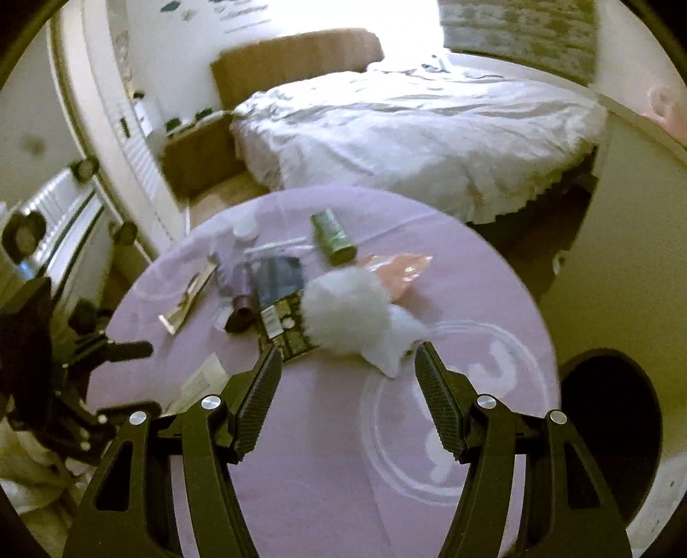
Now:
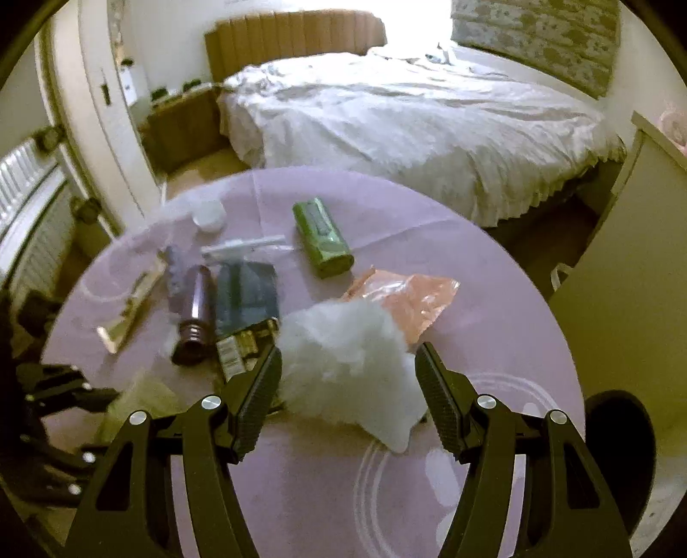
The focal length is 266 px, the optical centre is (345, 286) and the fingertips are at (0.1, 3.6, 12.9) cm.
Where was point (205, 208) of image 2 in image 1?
[242, 222]
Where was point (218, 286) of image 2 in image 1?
[259, 275]
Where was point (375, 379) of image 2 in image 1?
[371, 326]
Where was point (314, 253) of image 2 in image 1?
[327, 248]
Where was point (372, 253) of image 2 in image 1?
[372, 244]
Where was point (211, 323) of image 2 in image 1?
[256, 298]
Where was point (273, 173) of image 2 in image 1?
[291, 193]
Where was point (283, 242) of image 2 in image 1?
[305, 243]
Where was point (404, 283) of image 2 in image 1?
[391, 260]
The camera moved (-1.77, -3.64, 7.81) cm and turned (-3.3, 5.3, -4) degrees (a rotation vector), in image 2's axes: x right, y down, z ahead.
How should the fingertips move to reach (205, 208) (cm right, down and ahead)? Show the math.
In image 1: (242, 222)
Lens distortion: too large to triangulate
Depth ≈ 27.2 cm
Right of the camera ≈ -16.4 cm
Down from the camera ≈ -9.2 cm
From the fingertips = (right, down, depth) - fingertips = (-16.4, -9.2, 27.2) - (0.1, 3.6, 12.9) = (-16.5, -12.8, 14.3) cm
Between the fingers? no
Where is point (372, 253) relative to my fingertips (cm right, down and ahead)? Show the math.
In image 1: (372, 244)
Lens distortion: small
With the camera's turn undone = (372, 244) rotated by (3.3, -5.3, 4) degrees = (351, 230)
Shift in y = 230 - 253 = -23 px
Pixels from centre = 230 - 286 = -56 px
Depth = (focal length * move down - pixels from centre * move ahead) / shift = (266 * (-3.64) - (-56) * 7.81) / (-23) = (-968.24 - (-437.36)) / (-23) = -530.88 / (-23) = 23.1 cm
Right of the camera = (x - centre x) * depth / focal length = (372 - 345) * 23.1 / 266 = 2.3 cm
Down from the camera = (y - centre y) * depth / focal length = (253 - 286) * 23.1 / 266 = -2.9 cm
From the fingertips = (right, down, depth) - fingertips = (2.3, -2.9, 23.1) - (0.1, 3.6, 12.9) = (2.2, -6.5, 10.2) cm
Between the fingers? no
